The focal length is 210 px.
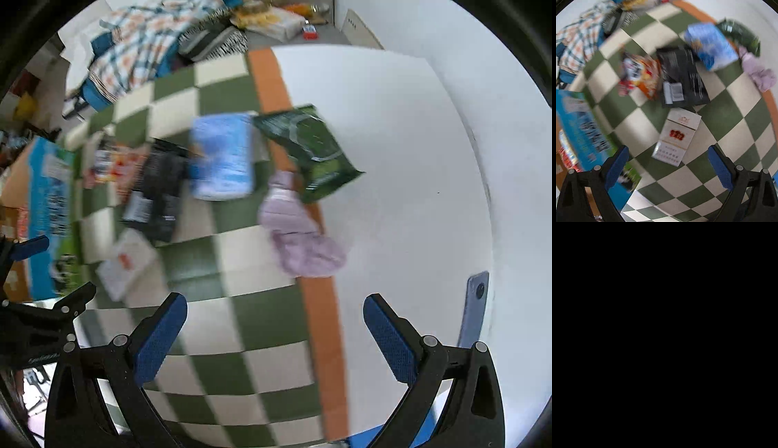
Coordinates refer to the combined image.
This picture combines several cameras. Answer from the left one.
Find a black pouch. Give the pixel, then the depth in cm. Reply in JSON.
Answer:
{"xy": [161, 193], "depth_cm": 23.1}

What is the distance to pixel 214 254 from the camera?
24.6 cm

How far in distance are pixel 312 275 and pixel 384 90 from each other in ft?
1.01

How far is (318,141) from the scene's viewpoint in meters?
0.20

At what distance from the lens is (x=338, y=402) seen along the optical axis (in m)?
0.24

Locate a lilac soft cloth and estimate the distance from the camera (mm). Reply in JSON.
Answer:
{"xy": [300, 238], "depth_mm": 222}

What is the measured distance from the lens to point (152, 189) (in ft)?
0.75

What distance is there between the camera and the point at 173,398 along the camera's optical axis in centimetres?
23.9

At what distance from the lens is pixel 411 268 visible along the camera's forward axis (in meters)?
0.24

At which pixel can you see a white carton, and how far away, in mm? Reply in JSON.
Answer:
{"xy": [126, 262], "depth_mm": 245}

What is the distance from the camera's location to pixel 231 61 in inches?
9.93

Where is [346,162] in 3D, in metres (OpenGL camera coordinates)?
(0.076, 0.076, -0.210)

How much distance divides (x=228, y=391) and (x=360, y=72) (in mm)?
533

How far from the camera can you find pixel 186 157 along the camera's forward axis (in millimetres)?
241

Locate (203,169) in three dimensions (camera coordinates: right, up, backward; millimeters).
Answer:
(-76, 70, -214)

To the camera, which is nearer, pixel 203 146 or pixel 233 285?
pixel 203 146

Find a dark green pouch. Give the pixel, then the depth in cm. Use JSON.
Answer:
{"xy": [312, 149], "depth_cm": 20.1}

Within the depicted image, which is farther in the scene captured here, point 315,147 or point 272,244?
point 272,244

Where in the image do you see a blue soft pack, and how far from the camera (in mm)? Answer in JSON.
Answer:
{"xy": [223, 160], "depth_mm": 210}

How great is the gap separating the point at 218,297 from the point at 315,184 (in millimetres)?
173

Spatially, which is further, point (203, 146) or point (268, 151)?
point (268, 151)

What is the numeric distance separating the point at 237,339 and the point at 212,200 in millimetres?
175

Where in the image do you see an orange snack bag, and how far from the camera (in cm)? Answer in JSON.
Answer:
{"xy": [114, 165], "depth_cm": 20.3}
